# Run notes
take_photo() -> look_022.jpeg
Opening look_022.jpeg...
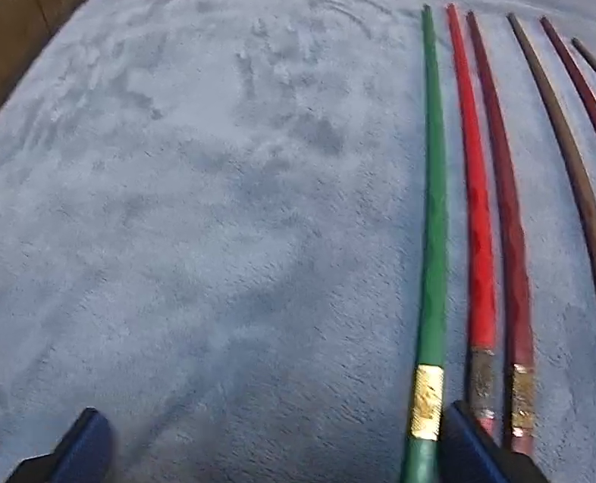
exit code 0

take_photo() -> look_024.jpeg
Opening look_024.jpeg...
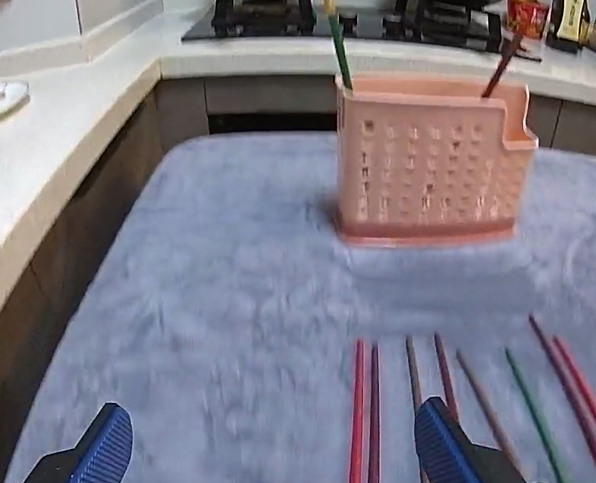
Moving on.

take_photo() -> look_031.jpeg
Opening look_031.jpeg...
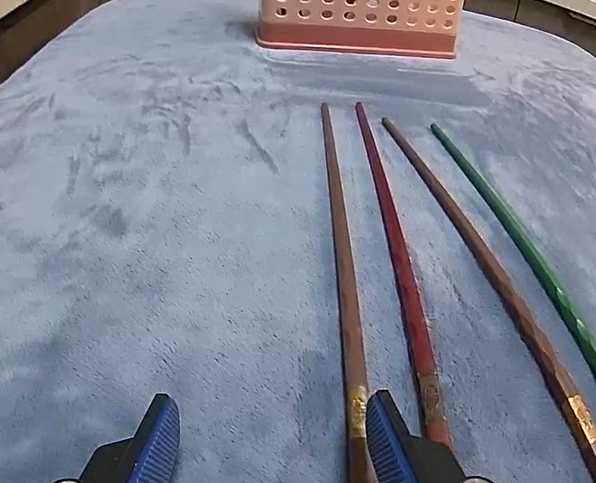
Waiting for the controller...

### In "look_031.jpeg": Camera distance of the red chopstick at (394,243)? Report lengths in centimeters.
20.2 centimeters

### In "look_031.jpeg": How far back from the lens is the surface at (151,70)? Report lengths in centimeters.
33.1 centimeters

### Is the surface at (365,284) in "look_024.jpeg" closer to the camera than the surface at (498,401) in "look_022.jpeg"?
no

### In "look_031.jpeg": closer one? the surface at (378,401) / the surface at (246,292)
the surface at (378,401)

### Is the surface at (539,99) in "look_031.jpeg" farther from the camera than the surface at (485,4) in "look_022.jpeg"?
yes

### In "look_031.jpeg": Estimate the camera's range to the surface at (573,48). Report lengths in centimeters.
54.9 centimeters

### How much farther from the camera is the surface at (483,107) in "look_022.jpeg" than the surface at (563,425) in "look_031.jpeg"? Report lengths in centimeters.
4.2 centimeters

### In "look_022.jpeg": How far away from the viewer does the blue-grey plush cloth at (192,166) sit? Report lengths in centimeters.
16.7 centimeters

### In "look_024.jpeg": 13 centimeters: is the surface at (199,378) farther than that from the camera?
yes

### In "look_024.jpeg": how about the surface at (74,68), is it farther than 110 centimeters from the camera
no

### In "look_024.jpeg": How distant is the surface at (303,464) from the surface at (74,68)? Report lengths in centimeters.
78.7 centimeters

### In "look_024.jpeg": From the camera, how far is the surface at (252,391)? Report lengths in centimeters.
30.4 centimeters

